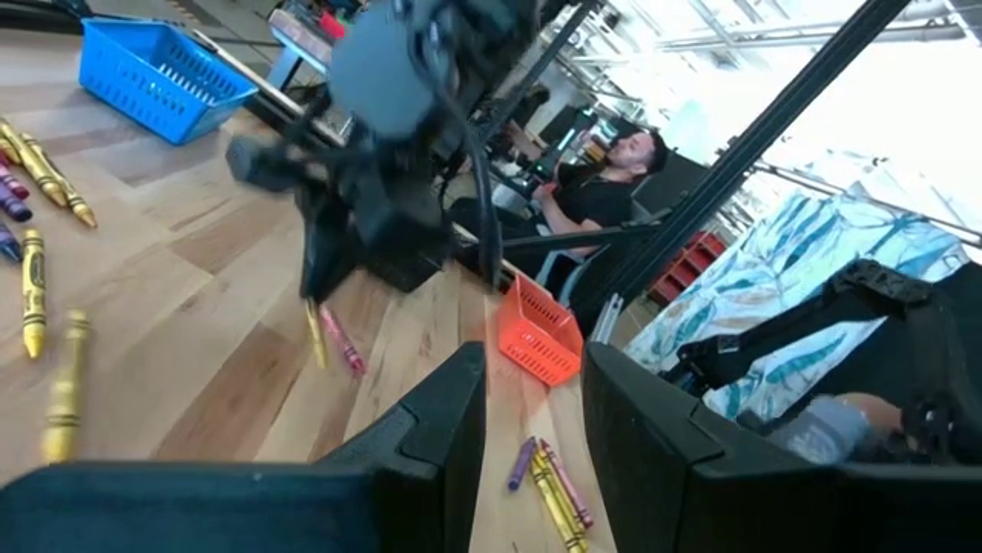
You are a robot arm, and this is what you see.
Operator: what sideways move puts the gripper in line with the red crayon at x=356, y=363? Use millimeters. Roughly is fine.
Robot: left: 123 millimetres
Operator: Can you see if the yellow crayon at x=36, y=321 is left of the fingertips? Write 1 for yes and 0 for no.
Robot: 1
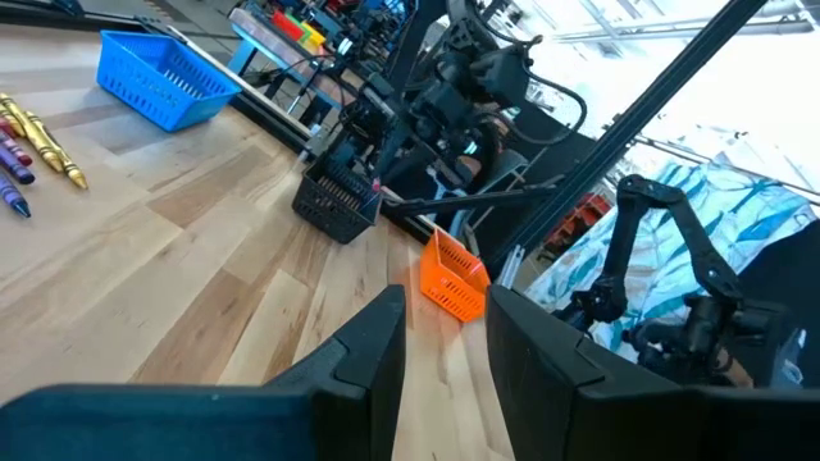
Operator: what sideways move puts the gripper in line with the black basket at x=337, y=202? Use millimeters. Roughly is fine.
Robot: left: 108 millimetres
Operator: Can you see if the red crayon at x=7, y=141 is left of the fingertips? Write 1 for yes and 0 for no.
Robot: 1
